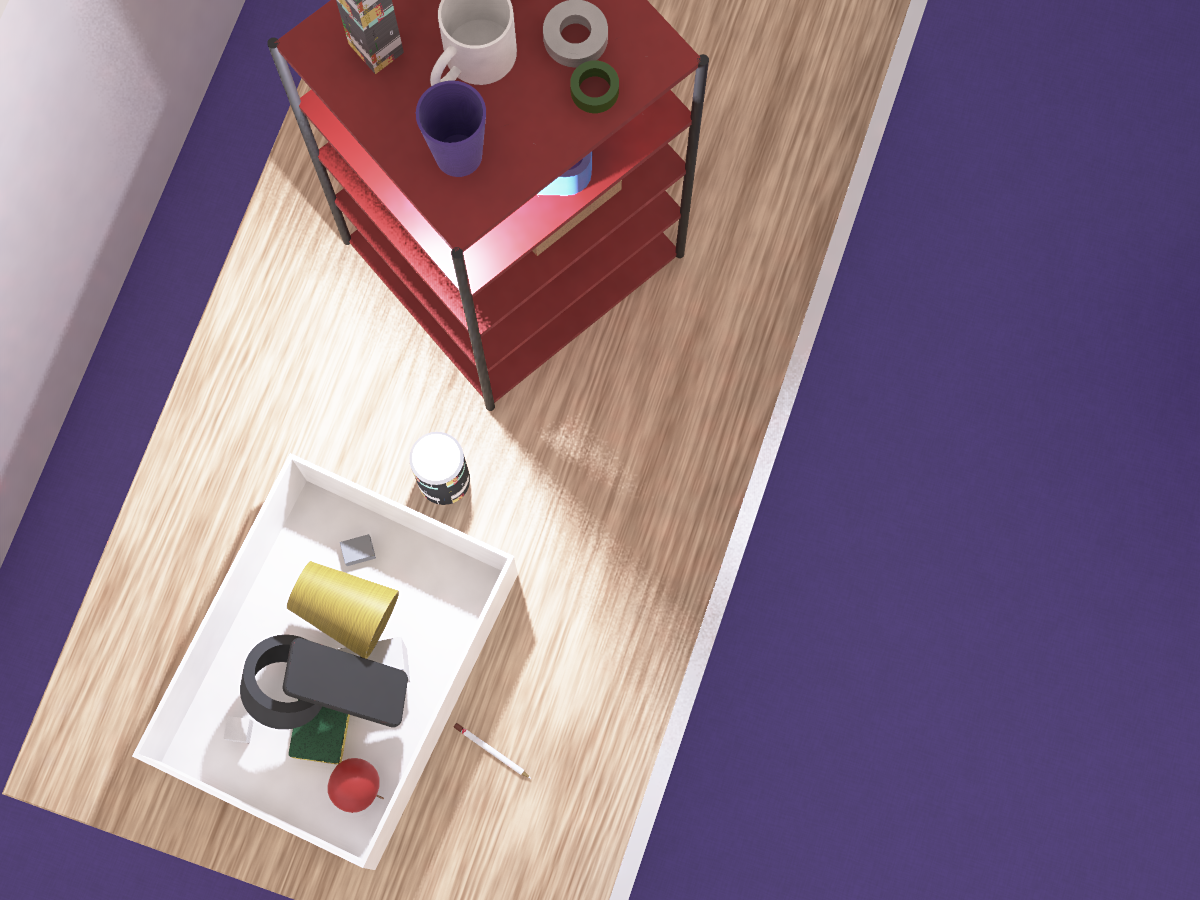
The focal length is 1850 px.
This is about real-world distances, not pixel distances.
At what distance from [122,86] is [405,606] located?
101.2cm

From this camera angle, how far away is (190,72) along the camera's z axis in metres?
3.056

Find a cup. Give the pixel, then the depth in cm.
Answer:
(343, 606), 217.5 cm

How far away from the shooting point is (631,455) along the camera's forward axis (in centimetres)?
236.1

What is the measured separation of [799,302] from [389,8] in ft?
2.679

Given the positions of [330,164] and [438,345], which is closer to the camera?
[330,164]

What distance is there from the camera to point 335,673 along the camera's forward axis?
2.164 meters

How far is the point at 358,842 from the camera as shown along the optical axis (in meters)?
2.241

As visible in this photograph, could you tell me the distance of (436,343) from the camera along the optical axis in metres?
2.394

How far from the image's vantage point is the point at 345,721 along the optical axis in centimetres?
225.0

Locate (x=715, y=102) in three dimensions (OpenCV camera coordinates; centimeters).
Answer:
(15.5, -46.6, 248.0)

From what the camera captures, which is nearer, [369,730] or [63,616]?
[369,730]

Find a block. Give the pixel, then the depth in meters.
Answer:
[357, 550], 2.308 meters

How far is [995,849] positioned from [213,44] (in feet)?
5.998

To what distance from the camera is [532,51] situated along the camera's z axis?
187.8 centimetres

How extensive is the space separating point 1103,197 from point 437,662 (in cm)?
149.4

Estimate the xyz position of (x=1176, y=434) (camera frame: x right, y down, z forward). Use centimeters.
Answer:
(93.7, -2.5, 300.8)

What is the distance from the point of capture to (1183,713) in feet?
9.509

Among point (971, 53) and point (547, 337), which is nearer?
point (547, 337)
